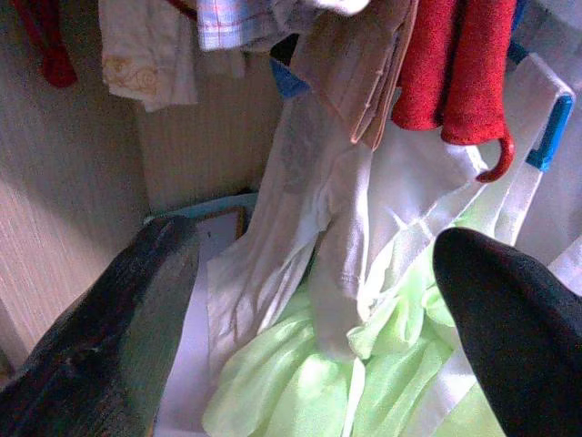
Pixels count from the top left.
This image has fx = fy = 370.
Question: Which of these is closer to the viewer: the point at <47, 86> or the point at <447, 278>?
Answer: the point at <447, 278>

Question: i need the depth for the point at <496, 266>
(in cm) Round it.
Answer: around 8 centimeters

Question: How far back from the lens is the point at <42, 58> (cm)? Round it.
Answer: around 38 centimeters

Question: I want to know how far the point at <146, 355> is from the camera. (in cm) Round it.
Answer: around 7 centimeters

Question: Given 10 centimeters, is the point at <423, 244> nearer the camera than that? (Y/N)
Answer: N

